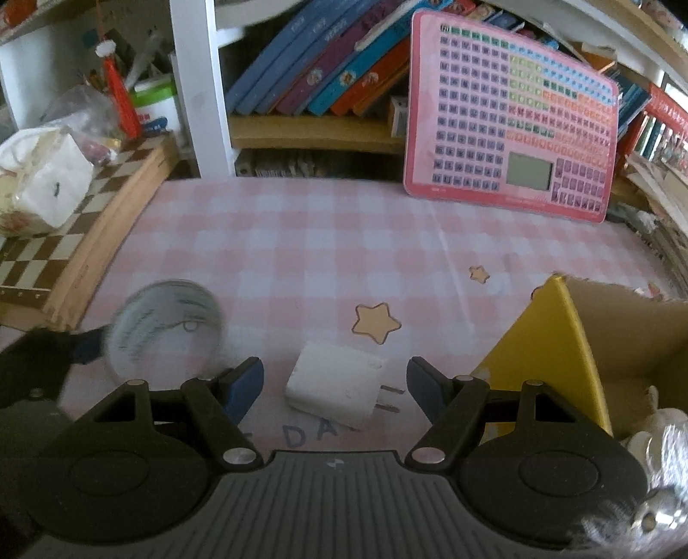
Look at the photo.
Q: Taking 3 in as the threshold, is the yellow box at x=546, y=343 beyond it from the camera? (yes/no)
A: yes
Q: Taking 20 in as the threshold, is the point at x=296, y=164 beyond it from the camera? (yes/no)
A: no
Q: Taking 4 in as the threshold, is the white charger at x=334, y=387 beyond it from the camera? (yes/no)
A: yes
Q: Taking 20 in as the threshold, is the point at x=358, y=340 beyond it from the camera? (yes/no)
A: no
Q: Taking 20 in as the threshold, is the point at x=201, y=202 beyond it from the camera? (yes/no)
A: no
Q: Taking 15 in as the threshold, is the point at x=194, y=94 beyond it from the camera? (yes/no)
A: no
